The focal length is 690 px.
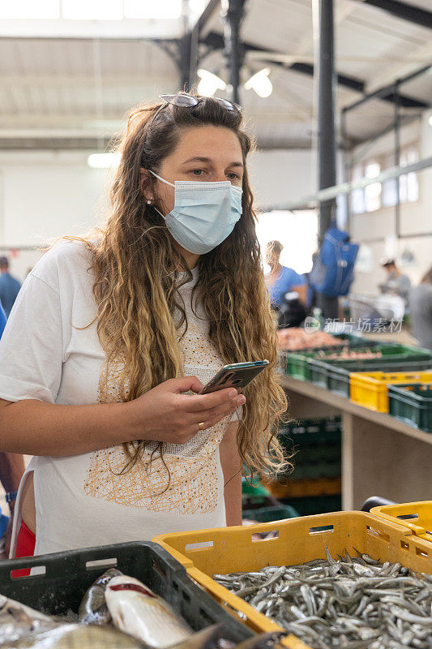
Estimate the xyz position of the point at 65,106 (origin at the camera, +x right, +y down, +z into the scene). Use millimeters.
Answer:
(-3427, -4947, 15570)

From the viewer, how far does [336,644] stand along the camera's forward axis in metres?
1.01

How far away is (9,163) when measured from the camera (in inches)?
658

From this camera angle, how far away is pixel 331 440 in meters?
4.57

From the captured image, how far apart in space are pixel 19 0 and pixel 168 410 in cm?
1242

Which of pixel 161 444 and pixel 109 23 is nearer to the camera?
pixel 161 444

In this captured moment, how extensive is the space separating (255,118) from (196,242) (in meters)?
14.5

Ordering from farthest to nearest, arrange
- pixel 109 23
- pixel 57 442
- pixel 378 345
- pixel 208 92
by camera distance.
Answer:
pixel 109 23 > pixel 208 92 > pixel 378 345 > pixel 57 442

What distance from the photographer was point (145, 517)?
1499 millimetres

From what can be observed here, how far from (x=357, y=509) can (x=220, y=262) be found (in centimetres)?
222

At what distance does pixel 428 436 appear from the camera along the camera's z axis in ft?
9.07

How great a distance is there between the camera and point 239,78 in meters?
9.18

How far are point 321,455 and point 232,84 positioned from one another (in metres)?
6.27

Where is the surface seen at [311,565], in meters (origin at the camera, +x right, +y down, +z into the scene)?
(0.19, 0.47, 1.33)

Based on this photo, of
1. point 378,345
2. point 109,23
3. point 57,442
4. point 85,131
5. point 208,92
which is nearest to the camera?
point 57,442

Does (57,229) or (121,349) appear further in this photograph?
(57,229)

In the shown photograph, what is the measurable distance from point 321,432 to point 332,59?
412 centimetres

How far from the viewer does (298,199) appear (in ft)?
22.5

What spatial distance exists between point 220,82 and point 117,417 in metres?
7.85

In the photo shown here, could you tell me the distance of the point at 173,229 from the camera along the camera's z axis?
1694 mm

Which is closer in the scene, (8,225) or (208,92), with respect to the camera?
(208,92)

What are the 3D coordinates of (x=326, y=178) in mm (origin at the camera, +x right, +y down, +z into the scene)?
(1117, -1482, 6941)

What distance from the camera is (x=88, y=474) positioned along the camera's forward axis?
1479mm
